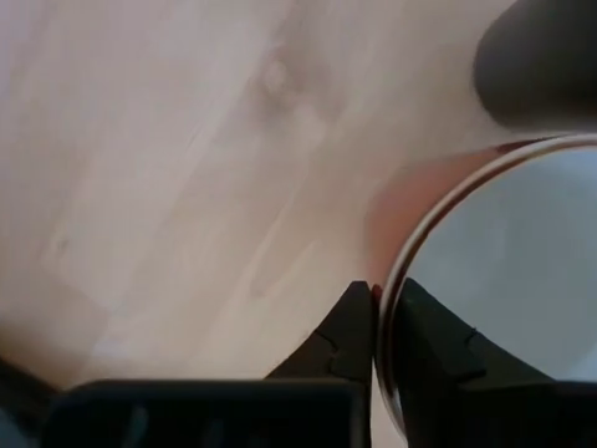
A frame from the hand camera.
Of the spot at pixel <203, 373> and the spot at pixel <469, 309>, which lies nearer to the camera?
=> The spot at pixel <469, 309> is closer.
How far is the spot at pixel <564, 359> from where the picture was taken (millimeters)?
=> Roughly 122mm from the viewpoint.
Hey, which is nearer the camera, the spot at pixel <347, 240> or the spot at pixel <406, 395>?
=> The spot at pixel <406, 395>, I think.
